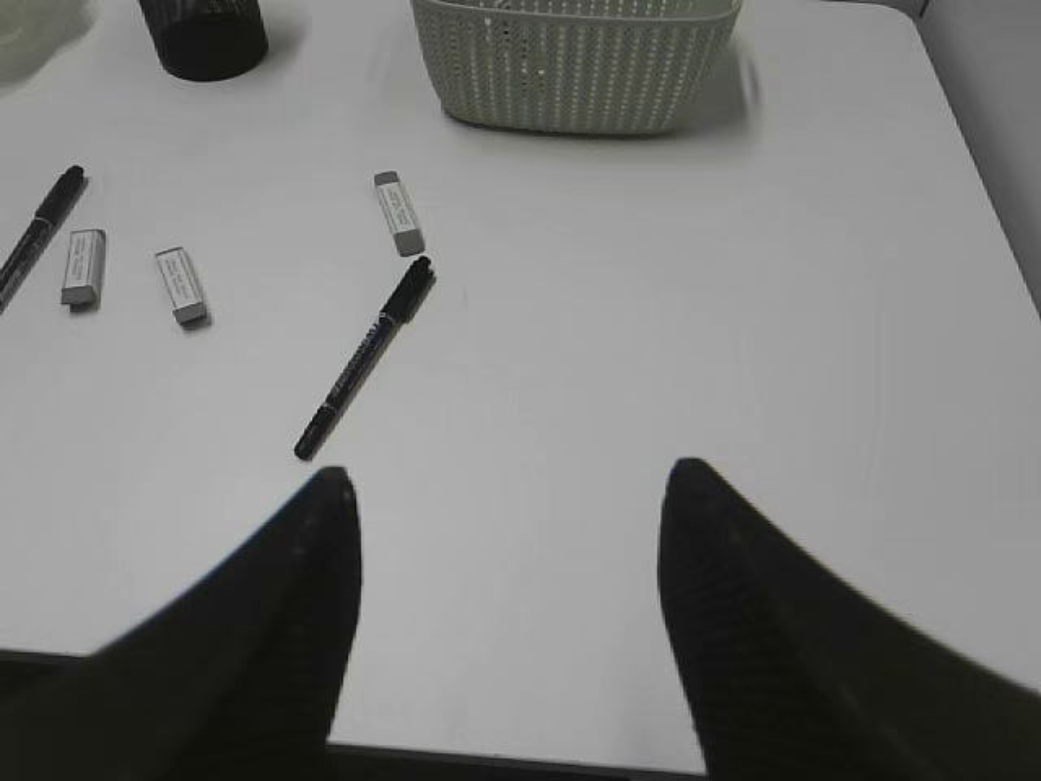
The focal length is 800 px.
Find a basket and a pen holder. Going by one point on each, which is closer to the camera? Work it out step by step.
Basket: at (570, 67), depth: about 46.7 cm
Pen holder: at (204, 33), depth: about 51.4 cm
Compare the depths: 46.7 < 51.4
Closer to the camera: basket
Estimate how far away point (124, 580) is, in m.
0.332
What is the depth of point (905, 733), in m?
0.059
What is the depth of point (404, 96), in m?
0.532
